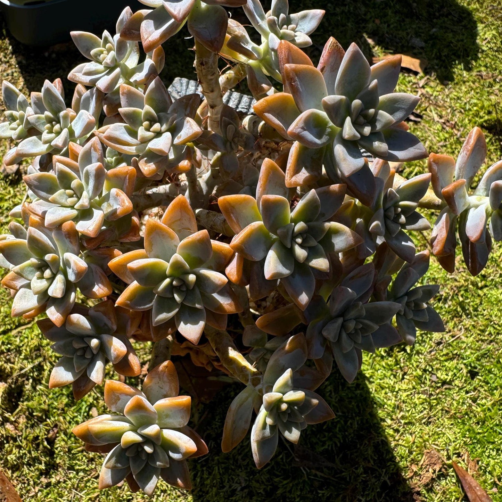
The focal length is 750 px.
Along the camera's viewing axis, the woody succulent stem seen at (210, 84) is 47.3 centimeters out.
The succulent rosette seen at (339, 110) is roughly 9.1 centimeters across.
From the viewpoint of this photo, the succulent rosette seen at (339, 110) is 39.9 centimeters away.
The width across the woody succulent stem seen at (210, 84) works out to 1.1 centimeters.
